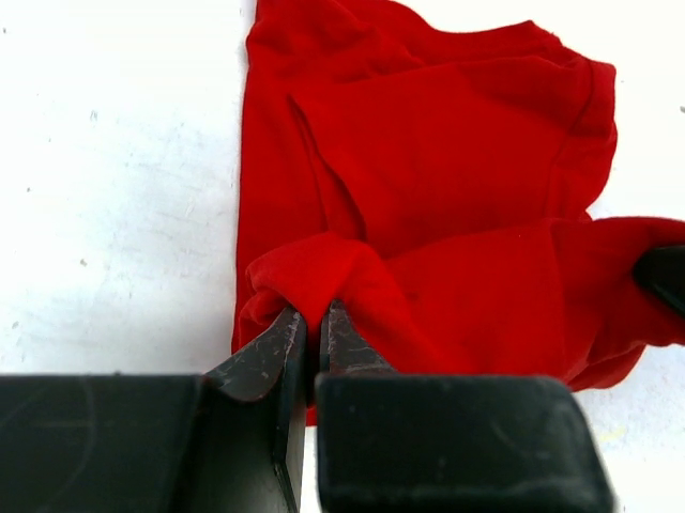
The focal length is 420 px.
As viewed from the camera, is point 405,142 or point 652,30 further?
point 652,30

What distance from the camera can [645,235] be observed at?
0.562ft

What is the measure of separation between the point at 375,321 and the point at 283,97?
0.154 meters

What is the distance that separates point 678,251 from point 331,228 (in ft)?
0.501

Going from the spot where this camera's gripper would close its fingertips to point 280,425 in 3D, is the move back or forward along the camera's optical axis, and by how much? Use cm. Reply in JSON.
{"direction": "back", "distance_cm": 7.7}

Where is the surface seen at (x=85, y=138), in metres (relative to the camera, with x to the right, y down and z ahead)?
(-0.136, -0.067, 0.227)

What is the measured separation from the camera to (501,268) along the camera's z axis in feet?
0.586

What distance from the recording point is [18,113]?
222mm

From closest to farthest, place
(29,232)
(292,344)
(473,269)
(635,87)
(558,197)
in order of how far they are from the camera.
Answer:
(292,344) → (473,269) → (29,232) → (558,197) → (635,87)

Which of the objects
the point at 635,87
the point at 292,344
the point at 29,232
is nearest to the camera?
the point at 292,344

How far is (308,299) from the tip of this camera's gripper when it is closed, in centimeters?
1.5

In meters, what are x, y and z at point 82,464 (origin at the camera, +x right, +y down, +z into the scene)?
(-0.019, 0.015, 0.031)

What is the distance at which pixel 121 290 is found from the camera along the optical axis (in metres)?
0.220

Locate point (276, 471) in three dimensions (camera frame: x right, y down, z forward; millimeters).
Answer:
(-10, 36, 70)

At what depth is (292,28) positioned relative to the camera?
246 mm

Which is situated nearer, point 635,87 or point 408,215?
point 408,215

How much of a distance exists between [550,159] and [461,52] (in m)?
0.088

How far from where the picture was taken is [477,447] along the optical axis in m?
0.031

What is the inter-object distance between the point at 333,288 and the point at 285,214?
98 mm

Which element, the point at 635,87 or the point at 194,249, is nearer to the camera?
the point at 194,249

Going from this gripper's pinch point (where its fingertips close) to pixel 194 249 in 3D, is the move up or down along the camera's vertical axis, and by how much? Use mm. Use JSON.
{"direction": "up", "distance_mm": 23}

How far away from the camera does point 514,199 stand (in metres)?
0.254

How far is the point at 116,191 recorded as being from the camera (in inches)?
8.93

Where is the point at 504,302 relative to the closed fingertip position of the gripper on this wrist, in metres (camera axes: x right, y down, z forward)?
(0.077, 0.001, 0.026)

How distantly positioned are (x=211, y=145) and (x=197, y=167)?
0.050ft

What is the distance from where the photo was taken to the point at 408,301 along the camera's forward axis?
16.6 centimetres

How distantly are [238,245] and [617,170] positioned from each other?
26.9 centimetres
